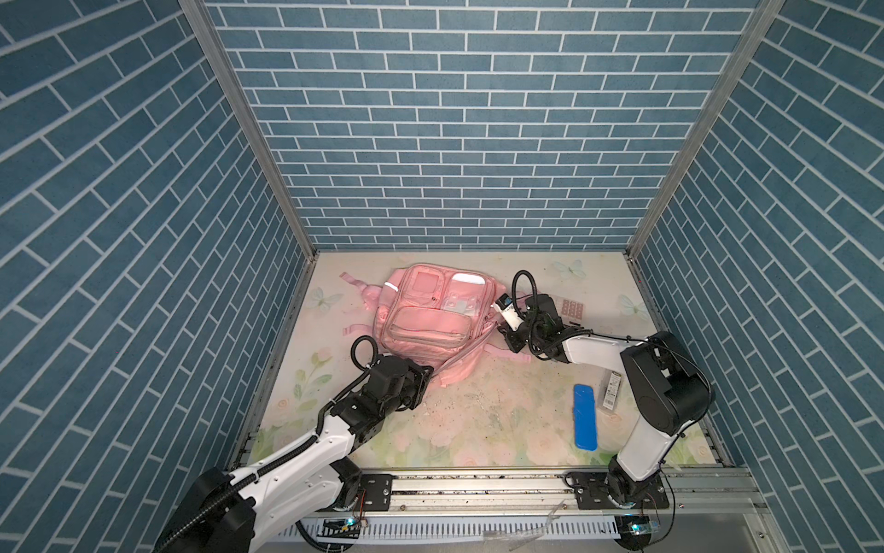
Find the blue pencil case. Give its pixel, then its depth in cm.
(584, 421), 85.4 cm
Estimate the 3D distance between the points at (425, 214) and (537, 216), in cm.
38.3
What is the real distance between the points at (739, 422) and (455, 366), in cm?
69.4
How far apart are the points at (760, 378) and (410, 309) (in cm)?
86.3
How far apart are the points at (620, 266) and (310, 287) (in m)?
1.084
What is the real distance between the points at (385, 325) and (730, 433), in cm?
92.9
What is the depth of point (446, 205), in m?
1.115
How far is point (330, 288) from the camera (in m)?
1.126
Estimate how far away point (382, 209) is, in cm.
113.0
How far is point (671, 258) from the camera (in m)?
1.060
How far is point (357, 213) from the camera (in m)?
1.140
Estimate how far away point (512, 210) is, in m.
1.134
